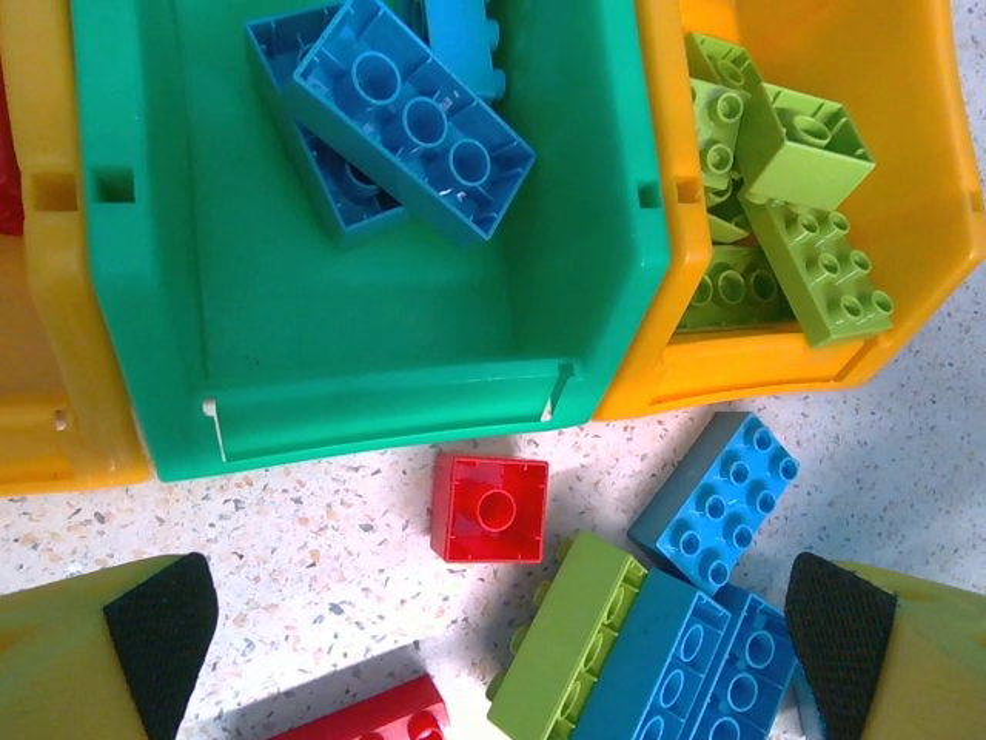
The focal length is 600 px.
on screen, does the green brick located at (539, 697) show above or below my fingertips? Below
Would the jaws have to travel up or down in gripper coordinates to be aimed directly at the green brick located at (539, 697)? down
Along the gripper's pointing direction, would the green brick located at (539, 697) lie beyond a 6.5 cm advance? No
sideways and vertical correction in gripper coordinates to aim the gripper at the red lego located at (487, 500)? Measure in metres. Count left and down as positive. (0.004, 0.049)
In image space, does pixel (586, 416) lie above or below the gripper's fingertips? Above
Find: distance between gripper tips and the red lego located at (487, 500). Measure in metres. 0.095
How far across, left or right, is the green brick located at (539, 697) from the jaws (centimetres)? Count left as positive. -1.2
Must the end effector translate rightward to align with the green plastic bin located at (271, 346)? No
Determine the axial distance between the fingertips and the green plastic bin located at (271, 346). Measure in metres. 0.098
